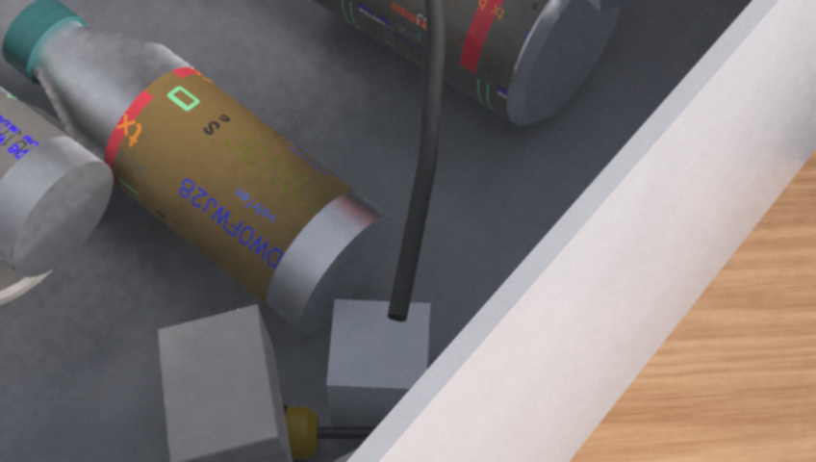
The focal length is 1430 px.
<question>What's the range from the camera to the surface at column 20, row 304?</question>
<answer>~522 millimetres</answer>
<question>From the bottle @ column 204, row 164, how far is the cube @ column 373, row 360?</question>
<answer>~88 millimetres</answer>
<question>Depth of the surface at column 277, row 395 from the viewer?</question>
<answer>~464 millimetres</answer>
<question>I need to know if the bottle @ column 204, row 164 is closer than 800 millimetres to the camera. Answer yes or no.</question>
<answer>yes</answer>
<question>What depth would a depth sensor at the camera report for the surface at column 132, row 160?</question>
<answer>~495 millimetres</answer>
